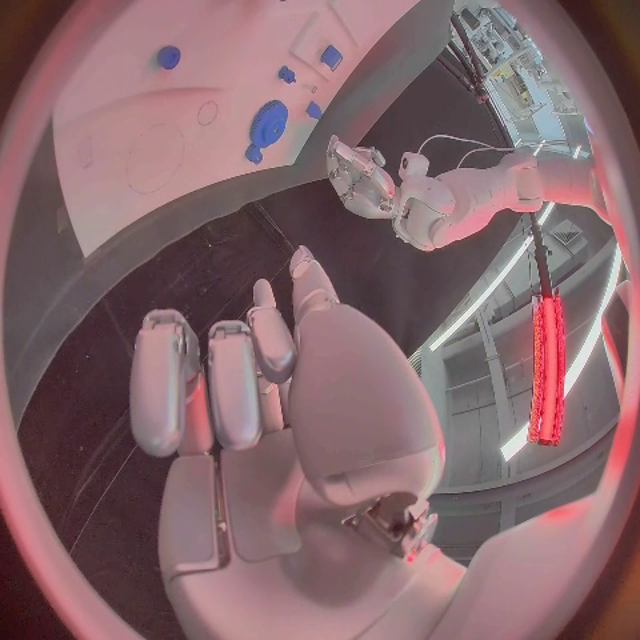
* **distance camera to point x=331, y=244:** 98.7 cm
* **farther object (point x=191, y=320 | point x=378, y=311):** point x=378, y=311
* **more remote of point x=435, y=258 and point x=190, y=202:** point x=435, y=258
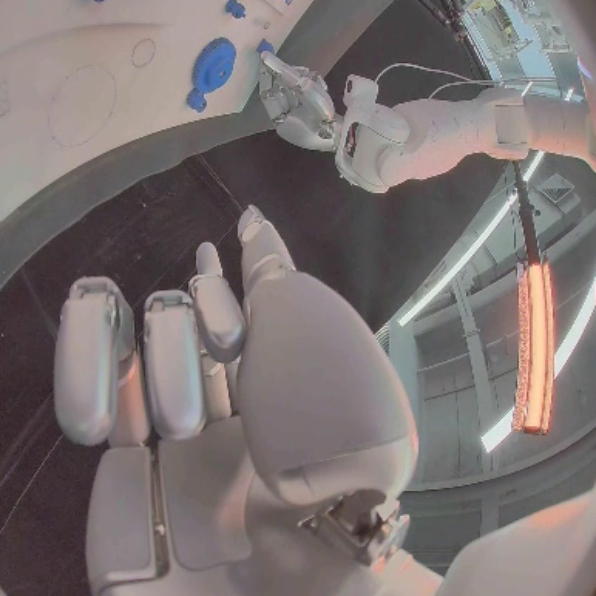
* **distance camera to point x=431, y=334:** 271.3 cm
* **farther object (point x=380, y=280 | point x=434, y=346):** point x=434, y=346
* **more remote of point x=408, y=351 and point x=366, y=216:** point x=408, y=351
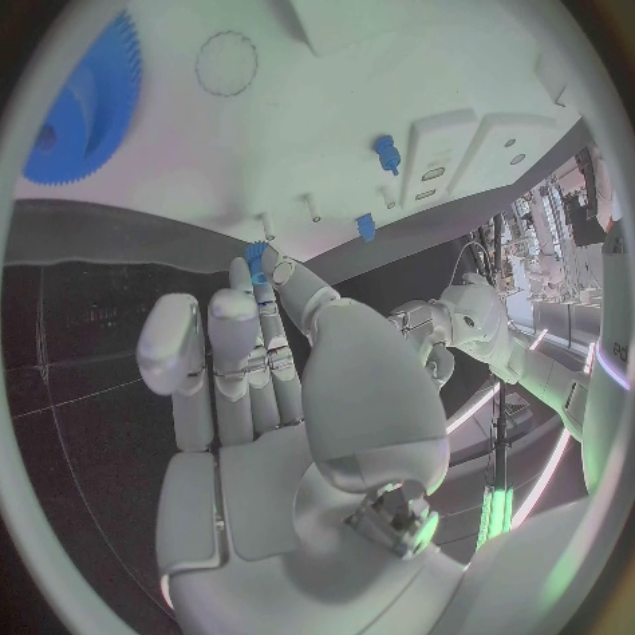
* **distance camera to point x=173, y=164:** 6.1 cm
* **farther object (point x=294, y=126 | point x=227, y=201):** point x=227, y=201
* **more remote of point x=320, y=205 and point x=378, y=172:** point x=320, y=205
